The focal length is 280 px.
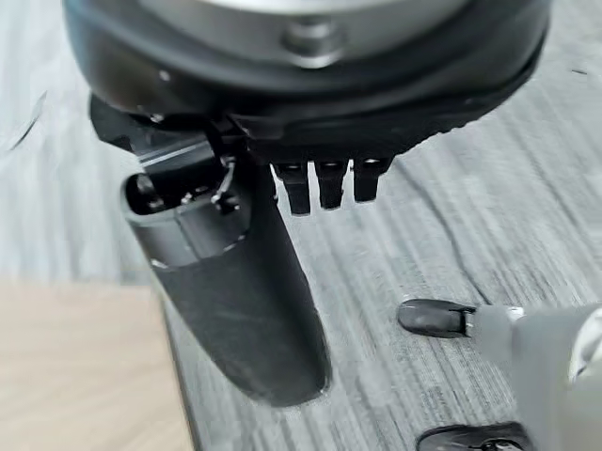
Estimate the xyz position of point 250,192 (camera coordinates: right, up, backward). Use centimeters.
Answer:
(-1.3, 1.1, -7.3)

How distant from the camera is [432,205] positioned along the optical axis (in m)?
0.569

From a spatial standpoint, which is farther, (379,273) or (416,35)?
(379,273)

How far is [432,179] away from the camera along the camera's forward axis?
1.902 ft

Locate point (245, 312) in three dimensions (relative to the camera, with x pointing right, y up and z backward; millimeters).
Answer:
(-18, -26, -96)

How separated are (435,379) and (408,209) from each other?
0.317 meters

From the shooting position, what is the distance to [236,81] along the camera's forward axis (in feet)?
0.162

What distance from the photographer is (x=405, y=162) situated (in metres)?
0.599

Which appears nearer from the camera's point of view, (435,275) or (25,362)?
(25,362)

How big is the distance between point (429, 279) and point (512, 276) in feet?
0.455

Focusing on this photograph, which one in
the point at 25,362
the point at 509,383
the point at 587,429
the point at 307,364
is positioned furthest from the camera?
the point at 509,383

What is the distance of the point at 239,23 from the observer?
0.155ft

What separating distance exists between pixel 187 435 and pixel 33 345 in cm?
33.6

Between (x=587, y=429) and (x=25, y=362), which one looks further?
(x=25, y=362)

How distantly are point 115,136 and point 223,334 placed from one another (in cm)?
8.3

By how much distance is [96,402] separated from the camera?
0.389 metres

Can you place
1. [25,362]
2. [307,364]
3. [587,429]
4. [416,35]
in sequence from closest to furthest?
1. [416,35]
2. [307,364]
3. [587,429]
4. [25,362]

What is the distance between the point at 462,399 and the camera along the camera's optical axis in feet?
1.617

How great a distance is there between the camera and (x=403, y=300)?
54.6 centimetres

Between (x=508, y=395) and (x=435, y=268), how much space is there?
0.777ft

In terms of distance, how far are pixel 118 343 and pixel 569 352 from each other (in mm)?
569

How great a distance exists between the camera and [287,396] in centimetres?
14.8

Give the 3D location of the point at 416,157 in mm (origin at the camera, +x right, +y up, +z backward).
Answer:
(244, 162, -595)
